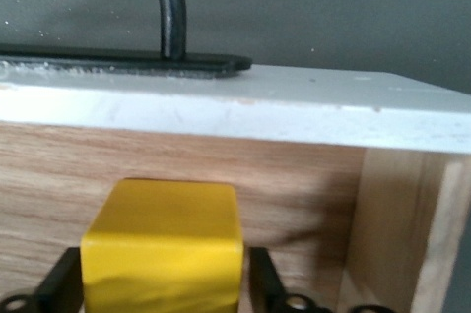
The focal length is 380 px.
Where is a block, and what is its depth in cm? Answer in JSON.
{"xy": [163, 243], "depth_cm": 11.6}
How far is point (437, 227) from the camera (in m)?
0.103
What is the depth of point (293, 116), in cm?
8.1
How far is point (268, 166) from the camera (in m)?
0.155
